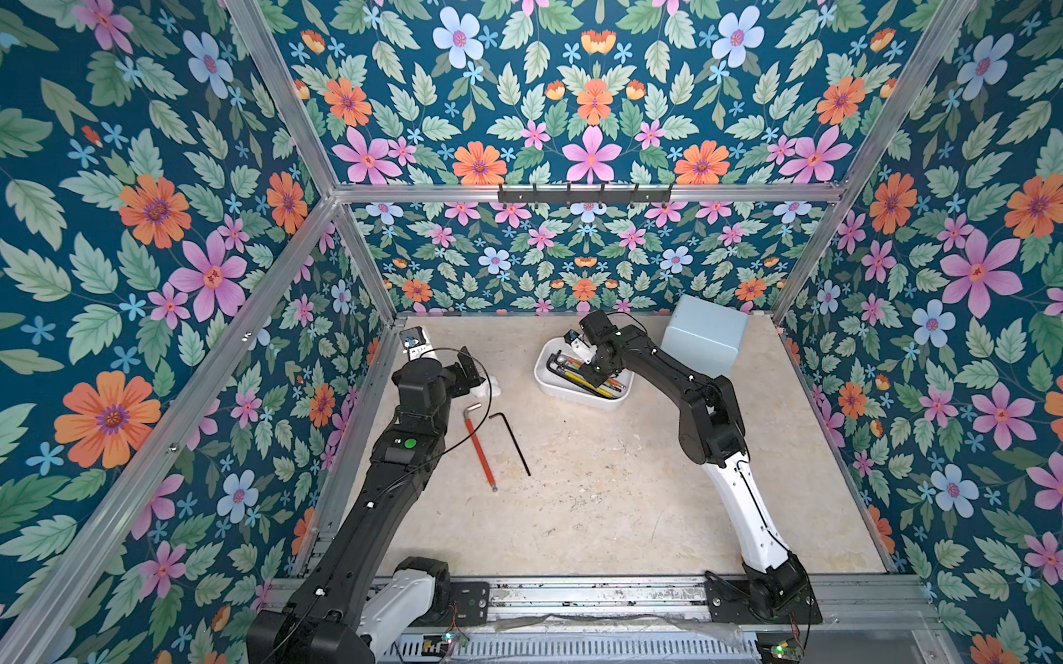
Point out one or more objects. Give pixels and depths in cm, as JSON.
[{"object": "aluminium base rail", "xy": [719, 608], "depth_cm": 74.5}, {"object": "pale blue stacked box", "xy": [710, 336], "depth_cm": 95.7}, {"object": "red handled hex key", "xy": [468, 422], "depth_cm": 100.0}]
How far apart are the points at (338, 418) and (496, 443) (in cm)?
41.2
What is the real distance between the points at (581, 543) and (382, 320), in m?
0.88
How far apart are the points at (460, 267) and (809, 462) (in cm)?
100.7
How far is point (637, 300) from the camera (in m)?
1.23
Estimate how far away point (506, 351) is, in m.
1.15
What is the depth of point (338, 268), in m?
1.01
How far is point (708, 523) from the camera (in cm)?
84.6
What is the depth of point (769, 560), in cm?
65.4
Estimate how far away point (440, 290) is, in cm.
119.4
